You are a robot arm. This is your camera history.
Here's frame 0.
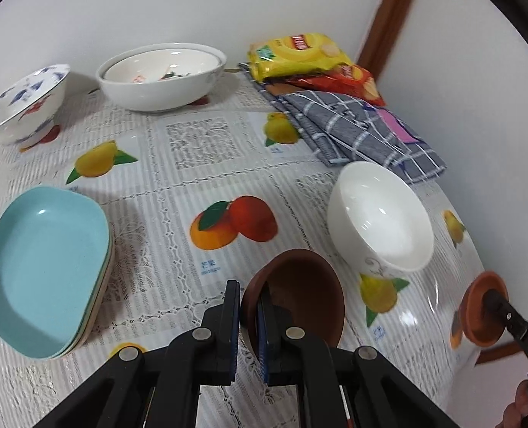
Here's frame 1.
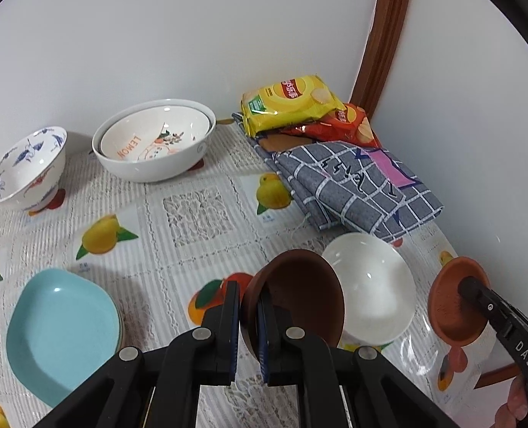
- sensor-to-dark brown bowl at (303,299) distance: 133 mm.
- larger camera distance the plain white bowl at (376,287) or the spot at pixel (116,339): The plain white bowl at (376,287).
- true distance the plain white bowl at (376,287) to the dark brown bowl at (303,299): 171 mm.
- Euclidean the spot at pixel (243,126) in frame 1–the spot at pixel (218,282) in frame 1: 323 mm.
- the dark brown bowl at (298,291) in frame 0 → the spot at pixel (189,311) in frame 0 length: 92 mm.
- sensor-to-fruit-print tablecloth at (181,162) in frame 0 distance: 249 mm.
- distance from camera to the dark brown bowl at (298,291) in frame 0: 132 mm.
